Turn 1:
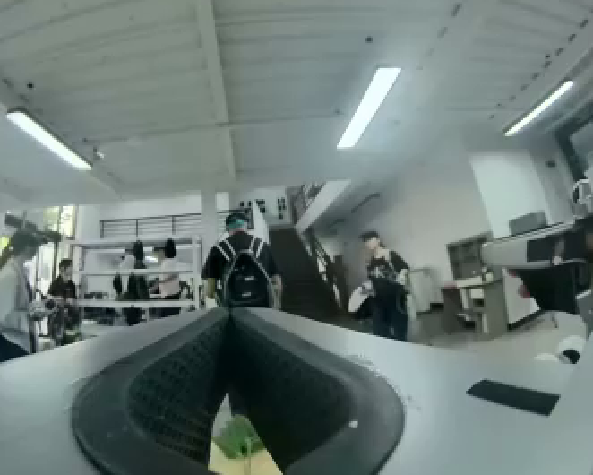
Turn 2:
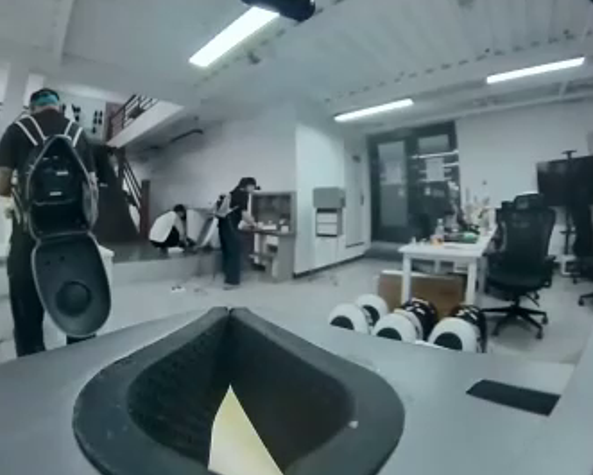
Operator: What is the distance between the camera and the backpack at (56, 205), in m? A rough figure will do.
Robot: About 0.9 m
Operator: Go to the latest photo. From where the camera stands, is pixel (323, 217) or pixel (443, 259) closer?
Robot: Pixel (443, 259)
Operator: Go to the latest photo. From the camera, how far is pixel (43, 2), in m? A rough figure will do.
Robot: About 1.1 m
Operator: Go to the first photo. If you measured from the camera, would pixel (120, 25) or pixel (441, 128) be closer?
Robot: Pixel (120, 25)
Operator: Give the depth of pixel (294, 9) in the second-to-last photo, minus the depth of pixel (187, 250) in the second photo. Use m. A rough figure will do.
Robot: -2.6 m
